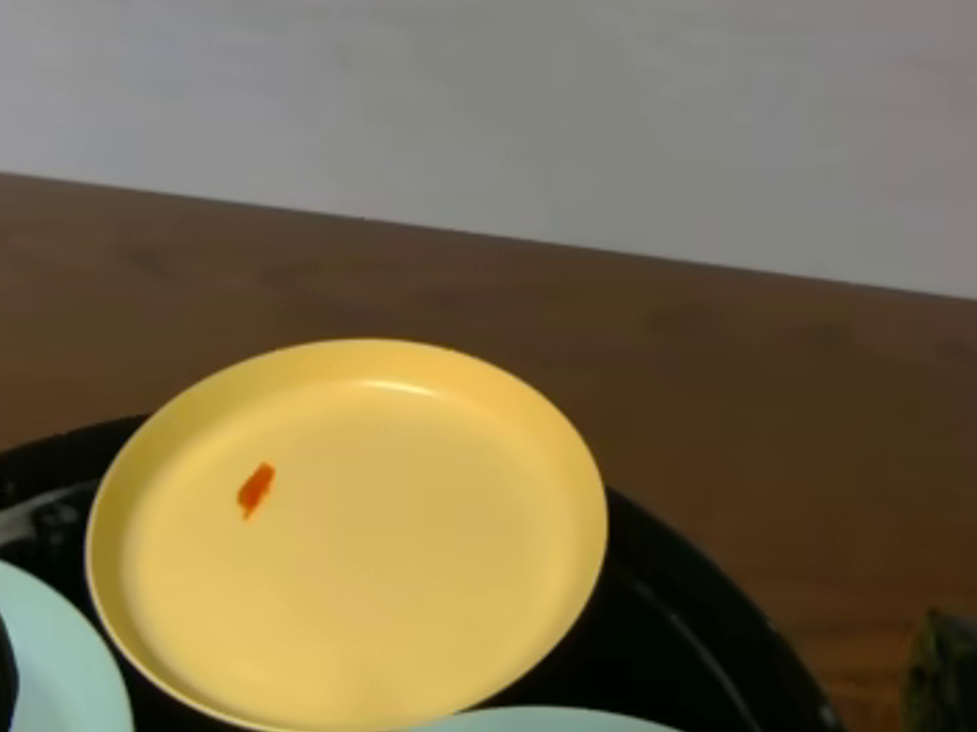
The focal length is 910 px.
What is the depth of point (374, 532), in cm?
33.8
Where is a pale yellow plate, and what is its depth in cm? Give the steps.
Position in the image: (332, 613)
Edges: (87, 538), (605, 538)
Span in pixels = 605 − 87 = 518 px
Physical span ≈ 18.1 cm
Distance = focal length × physical span / span in pixels = 910 × 18.1 / 518 = 31.8 cm
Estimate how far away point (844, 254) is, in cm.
58.0
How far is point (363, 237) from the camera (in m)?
0.61
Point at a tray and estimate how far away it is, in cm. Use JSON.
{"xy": [672, 655], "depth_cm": 30.8}
